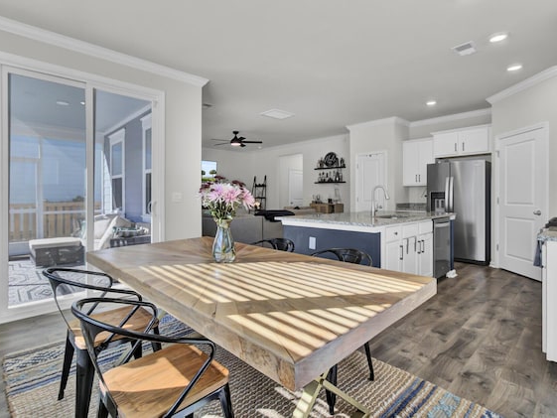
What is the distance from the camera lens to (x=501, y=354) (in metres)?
2.20

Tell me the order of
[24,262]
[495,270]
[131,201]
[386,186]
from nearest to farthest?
[24,262], [131,201], [495,270], [386,186]

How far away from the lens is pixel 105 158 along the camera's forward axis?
3310mm

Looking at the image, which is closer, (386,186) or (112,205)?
(112,205)

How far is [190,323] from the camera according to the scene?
3.43 feet

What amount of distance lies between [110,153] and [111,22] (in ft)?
4.17

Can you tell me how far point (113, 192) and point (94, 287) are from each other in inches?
88.7

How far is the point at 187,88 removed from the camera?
12.8 ft

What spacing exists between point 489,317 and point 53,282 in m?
3.42

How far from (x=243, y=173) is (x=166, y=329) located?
772 centimetres

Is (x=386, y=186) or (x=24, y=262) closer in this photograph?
(x=24, y=262)

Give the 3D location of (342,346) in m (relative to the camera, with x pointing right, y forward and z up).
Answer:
(0.17, 0.80, -0.36)

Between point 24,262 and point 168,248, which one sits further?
point 24,262

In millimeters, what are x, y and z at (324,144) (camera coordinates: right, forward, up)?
(1220, 8241, 1723)

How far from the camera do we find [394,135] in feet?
20.0

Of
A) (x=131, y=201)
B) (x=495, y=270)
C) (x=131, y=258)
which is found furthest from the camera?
(x=495, y=270)

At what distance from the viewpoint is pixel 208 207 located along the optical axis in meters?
1.64

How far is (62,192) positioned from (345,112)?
15.0 ft

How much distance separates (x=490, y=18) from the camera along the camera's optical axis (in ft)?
8.89

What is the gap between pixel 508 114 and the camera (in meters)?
4.53

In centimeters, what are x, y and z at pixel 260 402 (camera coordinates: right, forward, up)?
(-10, 167, -105)

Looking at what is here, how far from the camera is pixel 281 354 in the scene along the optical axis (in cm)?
71

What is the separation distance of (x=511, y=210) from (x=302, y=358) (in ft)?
16.8
